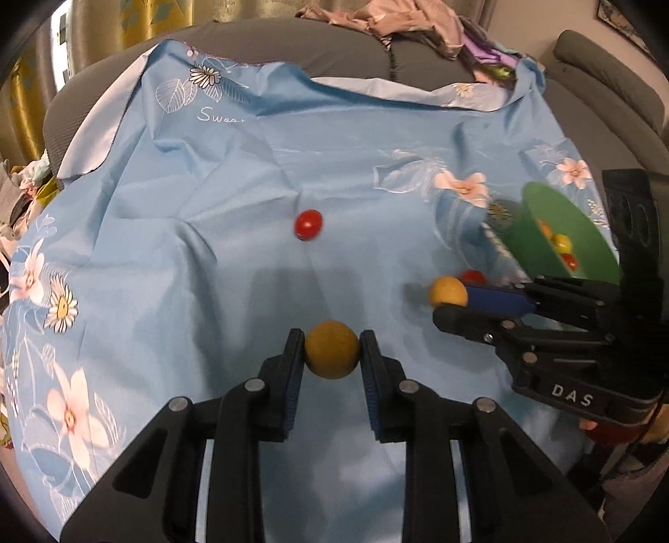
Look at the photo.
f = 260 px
Which is further into the scene, pixel (143, 161) or pixel (453, 435)?
Pixel (143, 161)

Which is further into the scene, pixel (292, 409) or pixel (466, 293)?
Pixel (466, 293)

Distance from pixel (320, 243) to pixel (143, 161)?
~29.3 cm

What's the depth of pixel (486, 277) in this frame?
~22.5 cm

If you measured straight from pixel (453, 435) to pixel (466, 293) with a ruler, what would you get?
~10.4 cm

Give me the range from the camera to pixel (320, 243).
~23.1 cm

I want to know how far pixel (327, 241) is from the camera.
~23.3 cm

How far does pixel (486, 277) sit from pixel (327, 241)?
~16.3 cm

